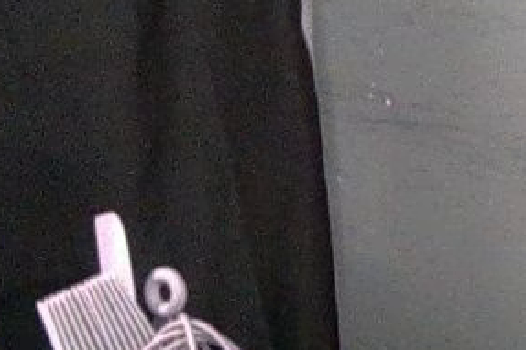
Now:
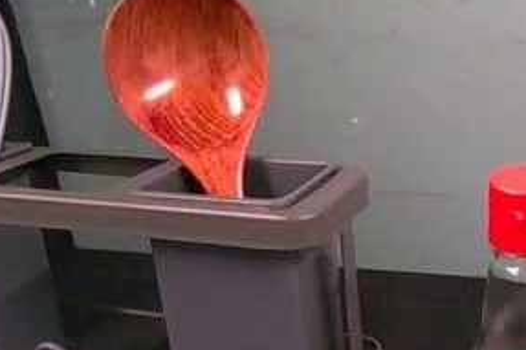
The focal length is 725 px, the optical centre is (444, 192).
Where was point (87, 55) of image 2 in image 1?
[376, 151]
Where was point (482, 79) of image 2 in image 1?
out of view
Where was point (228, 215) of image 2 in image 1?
out of view
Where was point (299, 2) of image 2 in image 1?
out of view
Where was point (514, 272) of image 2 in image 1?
out of view
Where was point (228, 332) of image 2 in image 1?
out of view
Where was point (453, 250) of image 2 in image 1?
out of view
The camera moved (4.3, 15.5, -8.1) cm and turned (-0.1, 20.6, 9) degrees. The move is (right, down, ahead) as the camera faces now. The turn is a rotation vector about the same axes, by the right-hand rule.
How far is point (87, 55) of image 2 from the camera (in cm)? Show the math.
Same point in image 1: (376, 151)
Lens distortion: small
Without the rotation = (376, 151) rotated by (0.1, -20.6, -9) degrees = (86, 180)
Disparity in y = 180 − 55 = 125 px
Pixels from centre = 180 − 192 = -12 px
Depth = (focal length × move down − pixels from centre × move ahead) ÷ disparity = (725 × 15.5 − (-12) × (-8.1)) ÷ 125 = (11237.5 − 97.2) ÷ 125 = 11140.3 ÷ 125 = 89.1 cm
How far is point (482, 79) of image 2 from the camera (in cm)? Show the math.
Same point in image 1: out of view, so can't triangulate
Depth ≈ 80.4 cm
